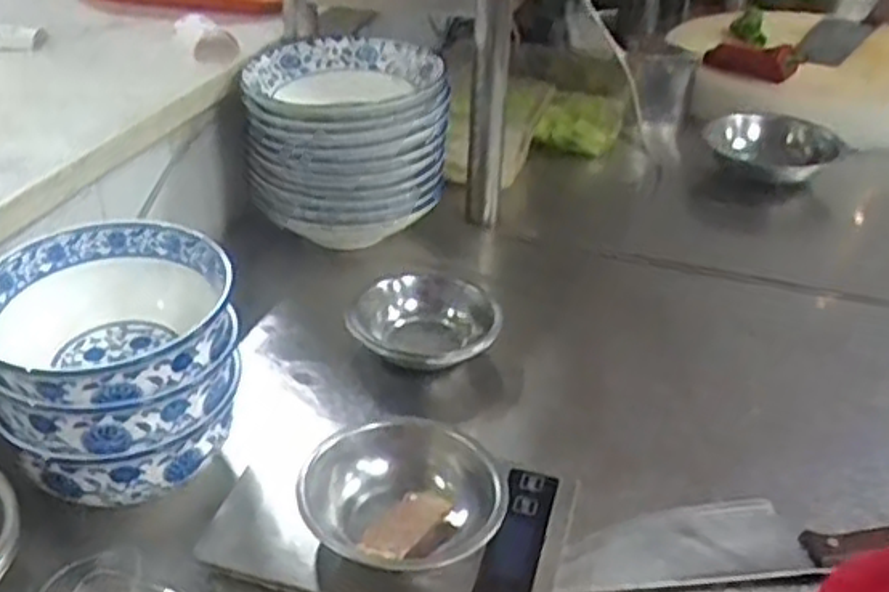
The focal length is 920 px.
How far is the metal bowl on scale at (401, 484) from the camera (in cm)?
61.2
